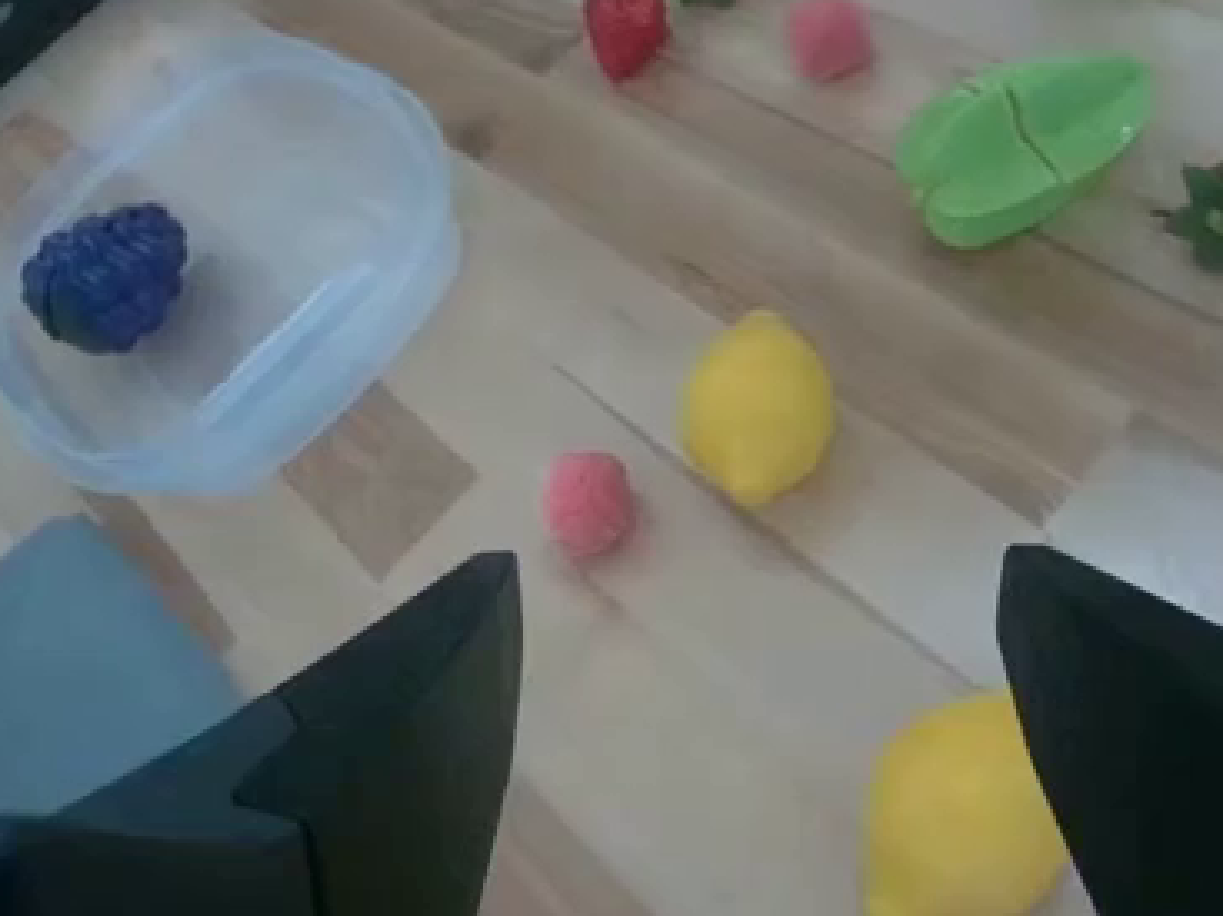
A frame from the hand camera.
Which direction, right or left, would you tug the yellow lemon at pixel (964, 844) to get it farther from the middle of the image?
right
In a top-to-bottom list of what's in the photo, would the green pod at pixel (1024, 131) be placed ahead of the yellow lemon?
yes
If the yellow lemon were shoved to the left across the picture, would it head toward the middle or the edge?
the middle
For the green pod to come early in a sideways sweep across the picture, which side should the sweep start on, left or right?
right
